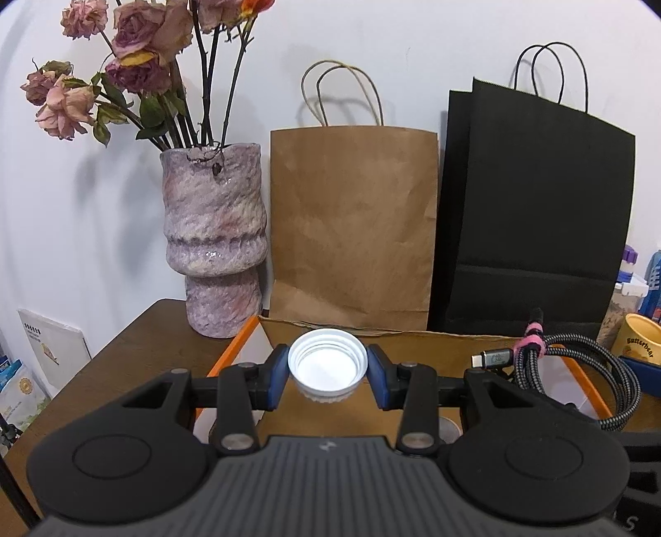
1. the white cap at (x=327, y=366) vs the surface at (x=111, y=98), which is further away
surface at (x=111, y=98)
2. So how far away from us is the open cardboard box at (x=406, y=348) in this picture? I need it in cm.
29.8
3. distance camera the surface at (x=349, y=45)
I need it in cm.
32.5
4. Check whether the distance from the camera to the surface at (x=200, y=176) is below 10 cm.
No.
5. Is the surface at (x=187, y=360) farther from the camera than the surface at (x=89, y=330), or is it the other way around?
surface at (x=89, y=330)
